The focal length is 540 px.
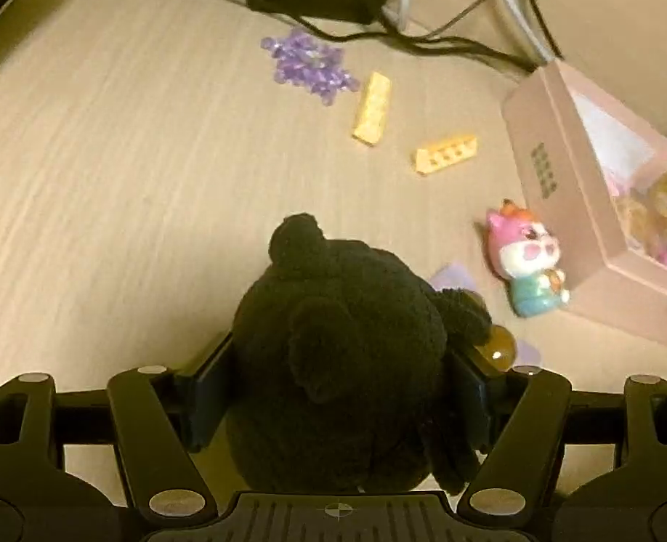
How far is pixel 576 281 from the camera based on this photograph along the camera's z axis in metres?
0.319

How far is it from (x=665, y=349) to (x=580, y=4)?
1.002 ft

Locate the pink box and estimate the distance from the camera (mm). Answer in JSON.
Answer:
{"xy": [567, 169], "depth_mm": 350}

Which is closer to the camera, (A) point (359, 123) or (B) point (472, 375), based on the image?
(B) point (472, 375)

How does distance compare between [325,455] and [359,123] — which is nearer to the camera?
[325,455]

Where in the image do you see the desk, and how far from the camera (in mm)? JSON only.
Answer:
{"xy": [43, 207], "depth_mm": 205}

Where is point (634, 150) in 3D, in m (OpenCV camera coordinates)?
(0.293, -0.110, 0.466)

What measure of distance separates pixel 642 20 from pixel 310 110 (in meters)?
0.339

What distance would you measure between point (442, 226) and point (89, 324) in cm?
20.7

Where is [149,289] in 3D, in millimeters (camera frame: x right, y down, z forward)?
(-74, 8, 213)

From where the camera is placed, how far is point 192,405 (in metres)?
0.101

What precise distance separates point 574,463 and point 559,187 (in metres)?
0.186

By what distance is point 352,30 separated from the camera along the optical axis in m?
0.383

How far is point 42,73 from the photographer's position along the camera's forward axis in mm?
233

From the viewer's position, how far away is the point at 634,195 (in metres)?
0.490

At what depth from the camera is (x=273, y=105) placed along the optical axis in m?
0.301

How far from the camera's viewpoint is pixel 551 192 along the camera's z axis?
360 millimetres

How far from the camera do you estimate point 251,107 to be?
11.46 inches
